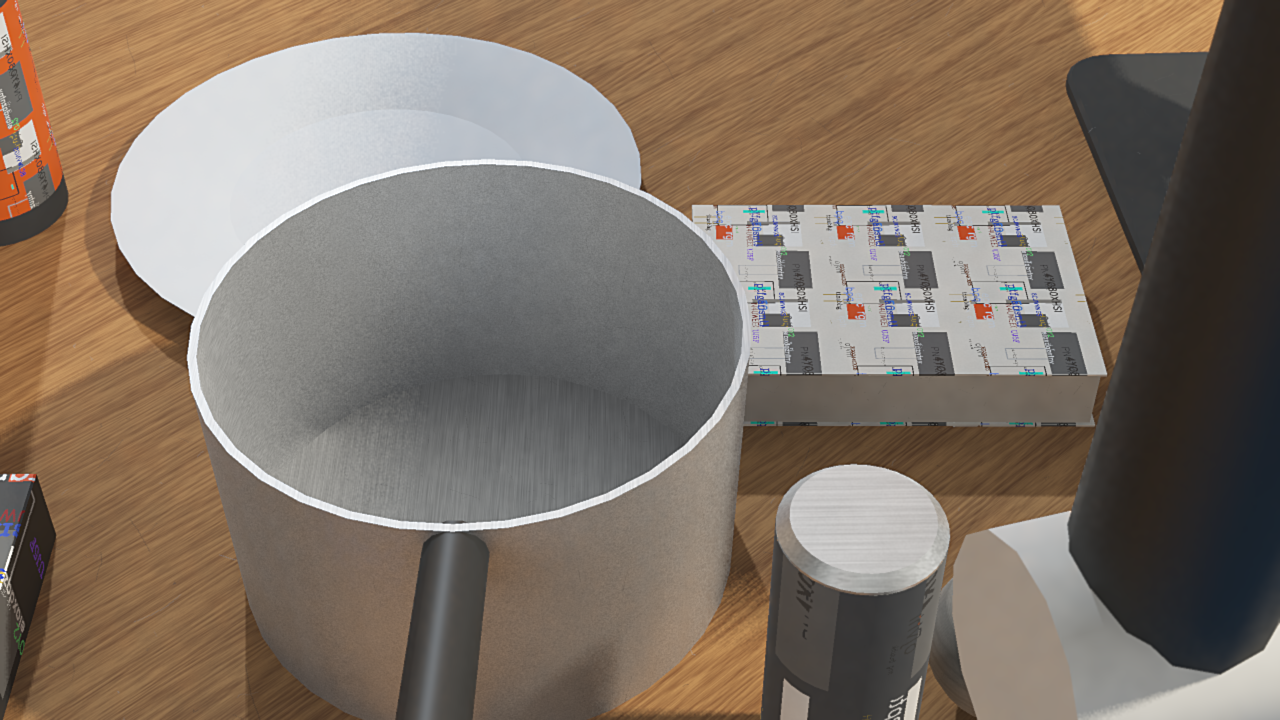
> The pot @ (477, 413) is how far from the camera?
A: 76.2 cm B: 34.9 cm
A
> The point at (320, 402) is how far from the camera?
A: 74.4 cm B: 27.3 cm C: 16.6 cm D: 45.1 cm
A
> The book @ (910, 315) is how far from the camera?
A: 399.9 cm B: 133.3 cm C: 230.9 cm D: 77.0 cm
D
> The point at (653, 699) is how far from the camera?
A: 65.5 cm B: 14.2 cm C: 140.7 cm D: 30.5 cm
A
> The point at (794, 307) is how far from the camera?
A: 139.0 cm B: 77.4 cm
B
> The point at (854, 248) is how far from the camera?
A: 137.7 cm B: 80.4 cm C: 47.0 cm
B
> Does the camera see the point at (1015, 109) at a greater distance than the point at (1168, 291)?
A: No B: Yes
B
